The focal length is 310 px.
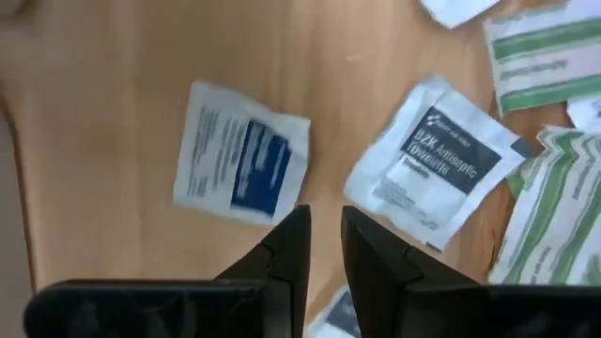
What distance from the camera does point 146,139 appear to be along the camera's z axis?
11.5cm

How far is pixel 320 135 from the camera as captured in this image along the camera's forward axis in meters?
0.117

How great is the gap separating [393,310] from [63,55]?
132 millimetres

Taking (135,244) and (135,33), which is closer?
(135,33)

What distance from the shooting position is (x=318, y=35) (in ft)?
0.352

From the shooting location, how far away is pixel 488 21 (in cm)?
10.7

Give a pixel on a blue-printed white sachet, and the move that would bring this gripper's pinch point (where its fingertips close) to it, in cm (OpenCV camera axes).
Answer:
[238, 164], offset (-3.4, -2.2, 0.6)

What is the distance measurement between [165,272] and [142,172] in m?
0.045

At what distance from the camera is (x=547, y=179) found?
0.399 ft

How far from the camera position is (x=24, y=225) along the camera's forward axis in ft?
0.400

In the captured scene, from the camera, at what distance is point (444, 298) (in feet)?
0.147

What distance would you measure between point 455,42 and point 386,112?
3.4 cm

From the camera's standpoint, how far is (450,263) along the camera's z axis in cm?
13.3

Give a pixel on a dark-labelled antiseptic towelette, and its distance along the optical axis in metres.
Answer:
[437,164], 0.119 metres

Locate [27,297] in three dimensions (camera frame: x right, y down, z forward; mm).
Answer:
(-118, 54, 129)

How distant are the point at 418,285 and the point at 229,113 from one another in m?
0.085

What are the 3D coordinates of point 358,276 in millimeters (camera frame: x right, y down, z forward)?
(16, 29, 85)
